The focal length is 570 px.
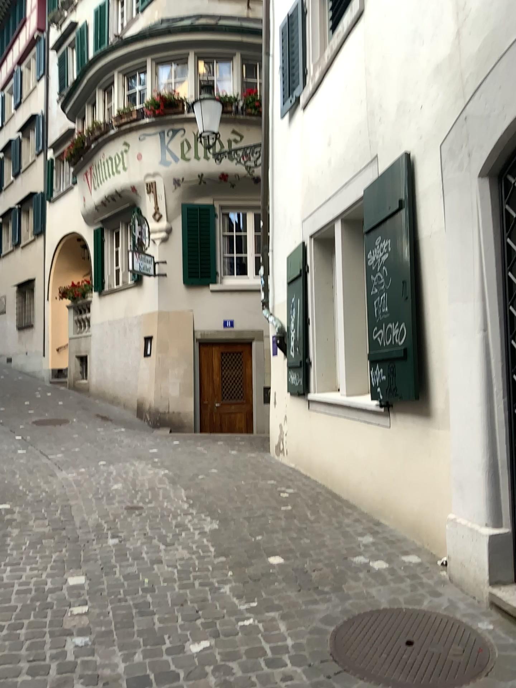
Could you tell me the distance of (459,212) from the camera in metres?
3.23

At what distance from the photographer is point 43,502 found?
4867 mm

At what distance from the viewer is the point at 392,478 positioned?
4.27 m

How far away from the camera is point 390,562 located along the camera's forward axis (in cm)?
358

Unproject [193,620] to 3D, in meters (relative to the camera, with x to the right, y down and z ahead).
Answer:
(-0.32, 1.42, 2.88)

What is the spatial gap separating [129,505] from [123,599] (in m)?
1.78

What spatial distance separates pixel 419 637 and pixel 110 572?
1.83m

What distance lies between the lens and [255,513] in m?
4.65

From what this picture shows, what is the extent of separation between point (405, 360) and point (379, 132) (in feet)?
5.75

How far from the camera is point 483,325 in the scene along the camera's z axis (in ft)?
9.89

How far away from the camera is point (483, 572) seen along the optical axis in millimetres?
2939

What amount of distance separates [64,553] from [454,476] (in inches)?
99.4

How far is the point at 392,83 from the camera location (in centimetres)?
407

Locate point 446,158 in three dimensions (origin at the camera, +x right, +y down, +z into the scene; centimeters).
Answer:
(111, -105, 337)

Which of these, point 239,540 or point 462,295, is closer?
point 462,295

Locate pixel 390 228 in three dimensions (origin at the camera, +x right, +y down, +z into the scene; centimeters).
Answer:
(95, -77, 410)

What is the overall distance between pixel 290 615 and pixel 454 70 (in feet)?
10.2

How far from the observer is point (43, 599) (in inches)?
121

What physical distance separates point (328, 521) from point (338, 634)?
1687 millimetres

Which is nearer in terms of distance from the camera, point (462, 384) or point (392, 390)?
point (462, 384)
